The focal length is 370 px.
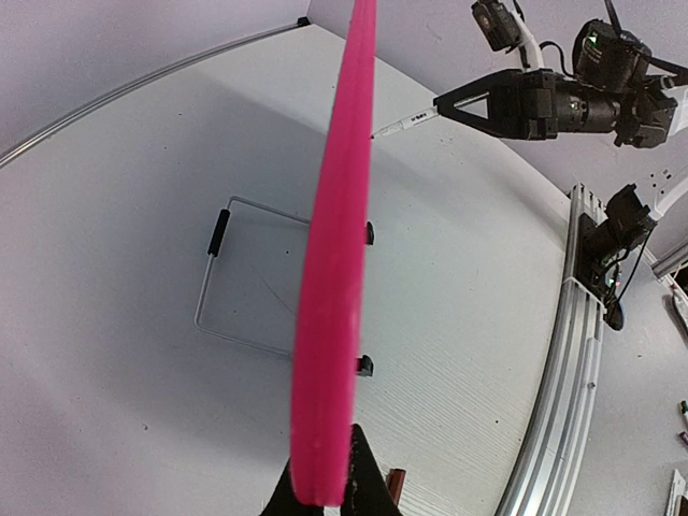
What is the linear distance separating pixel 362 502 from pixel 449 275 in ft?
1.331

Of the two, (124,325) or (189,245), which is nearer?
(124,325)

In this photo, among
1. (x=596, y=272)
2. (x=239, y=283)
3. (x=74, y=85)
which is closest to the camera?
(x=239, y=283)

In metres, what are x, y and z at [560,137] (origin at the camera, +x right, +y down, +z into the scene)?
(0.475, -0.241, 0.645)

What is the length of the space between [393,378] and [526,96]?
0.972ft

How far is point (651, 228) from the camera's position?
0.433 metres

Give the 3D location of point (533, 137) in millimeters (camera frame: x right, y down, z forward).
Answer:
(176, -101, 281)

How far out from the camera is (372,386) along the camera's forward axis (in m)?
0.338

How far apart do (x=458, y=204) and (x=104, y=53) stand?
0.580 metres

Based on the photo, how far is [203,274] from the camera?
0.349 m

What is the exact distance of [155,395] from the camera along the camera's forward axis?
27.3cm

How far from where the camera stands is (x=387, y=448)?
0.307 meters

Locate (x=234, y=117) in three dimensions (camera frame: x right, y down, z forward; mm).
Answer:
(-143, -192, 488)

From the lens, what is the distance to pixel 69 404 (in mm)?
240

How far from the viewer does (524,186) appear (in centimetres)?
62.7

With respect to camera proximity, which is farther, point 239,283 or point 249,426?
point 239,283

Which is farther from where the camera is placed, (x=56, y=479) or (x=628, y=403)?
(x=628, y=403)

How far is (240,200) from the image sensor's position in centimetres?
41.0

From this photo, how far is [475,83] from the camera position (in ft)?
0.966

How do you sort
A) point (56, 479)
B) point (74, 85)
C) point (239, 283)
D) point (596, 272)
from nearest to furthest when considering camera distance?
point (56, 479) < point (239, 283) < point (74, 85) < point (596, 272)

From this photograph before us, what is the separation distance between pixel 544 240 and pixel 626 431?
347mm

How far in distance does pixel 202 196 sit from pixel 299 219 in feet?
0.380

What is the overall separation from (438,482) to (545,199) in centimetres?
56.0
